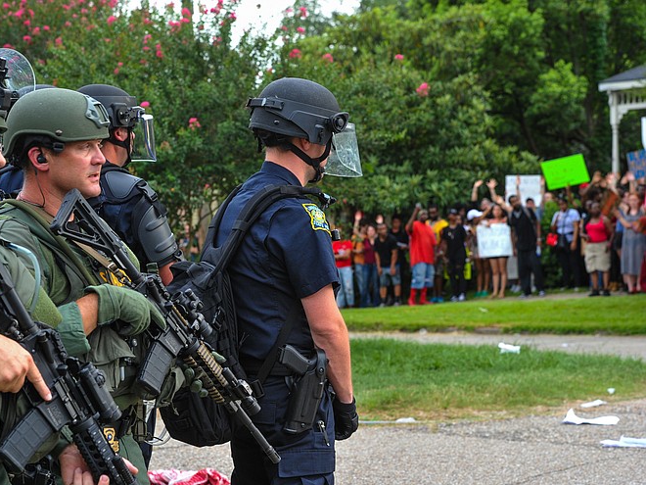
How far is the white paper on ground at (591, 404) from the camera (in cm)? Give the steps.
Edges: (580, 407), (606, 401)
Actual size ≈ 22.1 cm
Size in pixels = √((606 - 580)² + (407 - 401)²) = 27 px
Focal length ≈ 1040 px
Depth = focal length × actual size / size in pixels = 1040 × 22.1 / 27 = 851.3 cm
